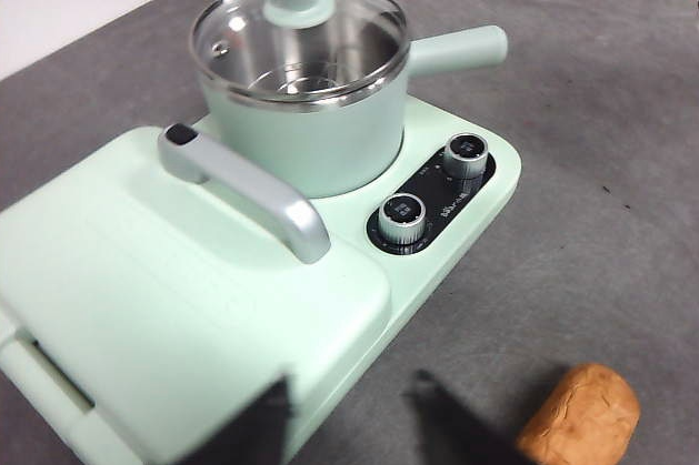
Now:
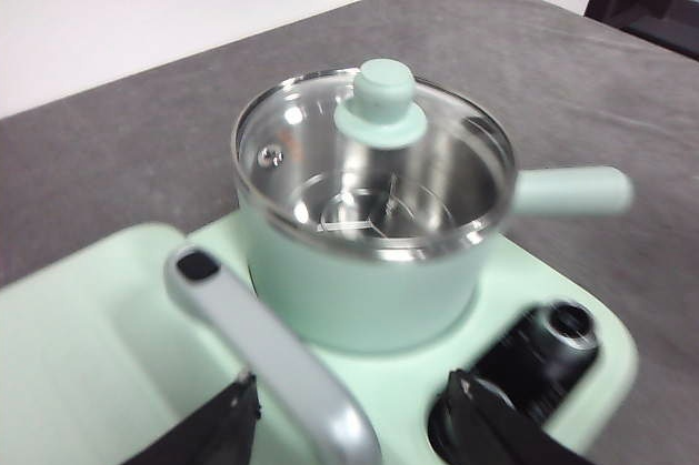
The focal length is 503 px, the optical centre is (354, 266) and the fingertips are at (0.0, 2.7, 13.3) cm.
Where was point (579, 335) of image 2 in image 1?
[476, 155]
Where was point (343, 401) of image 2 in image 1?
[296, 195]
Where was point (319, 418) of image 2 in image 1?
[278, 206]
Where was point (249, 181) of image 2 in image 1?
[209, 69]
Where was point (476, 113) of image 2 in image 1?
out of view
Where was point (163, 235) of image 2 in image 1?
[152, 130]
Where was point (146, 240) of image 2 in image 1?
[140, 135]
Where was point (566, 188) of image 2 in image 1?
[457, 46]
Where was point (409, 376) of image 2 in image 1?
[354, 203]
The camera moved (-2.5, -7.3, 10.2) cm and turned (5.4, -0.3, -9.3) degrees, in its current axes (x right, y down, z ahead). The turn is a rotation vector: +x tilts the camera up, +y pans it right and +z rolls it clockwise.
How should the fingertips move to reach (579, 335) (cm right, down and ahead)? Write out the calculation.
In image 1: (476, 155)
Lens distortion: small
Corrected for the turn = (476, 155) rotated by (-5.4, 0.3, 9.3) degrees = (489, 224)
Disparity in y = 224 − 335 = -111 px
Pixels from centre = 224 − 266 = -42 px
Depth = (focal length × move down − pixels from centre × move ahead) ÷ disparity = (503 × (-7.3) − (-42) × 10.2) ÷ (-111) = (-3671.9 − (-428.4)) ÷ (-111) = -3243.5 ÷ (-111) = 29.2 cm
Right of the camera = (x − centre x) × depth ÷ focal length = (579 − 354) × 29.2 ÷ 503 = 13.1 cm
Down from the camera = (y − centre y) × depth ÷ focal length = (335 − 266) × 29.2 ÷ 503 = 4.0 cm
Offset = (right, down, depth) − fingertips = (13.1, 4.0, 29.2) − (0.0, 2.7, 13.3) = (13.1, 1.3, 15.9) cm
Would closing now pinch that exact spot? no
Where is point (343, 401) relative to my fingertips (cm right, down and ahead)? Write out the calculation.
In image 1: (296, 195)
Lens distortion: small
Corrected for the turn = (296, 195) rotated by (-5.4, 0.3, 9.3) degrees = (307, 235)
Disparity in y = 235 − 401 = -166 px
Pixels from centre = 235 − 266 = -31 px
Depth = (focal length × move down − pixels from centre × move ahead) ÷ disparity = (503 × (-7.3) − (-31) × 10.2) ÷ (-166) = (-3671.9 − (-316.2)) ÷ (-166) = -3355.7 ÷ (-166) = 20.2 cm
Right of the camera = (x − centre x) × depth ÷ focal length = (343 − 354) × 20.2 ÷ 503 = -0.4 cm
Down from the camera = (y − centre y) × depth ÷ focal length = (401 − 266) × 20.2 ÷ 503 = 5.4 cm
Offset = (right, down, depth) − fingertips = (-0.4, 5.4, 20.2) − (0.0, 2.7, 13.3) = (-0.4, 2.7, 6.9) cm
Would closing now pinch that exact spot? no
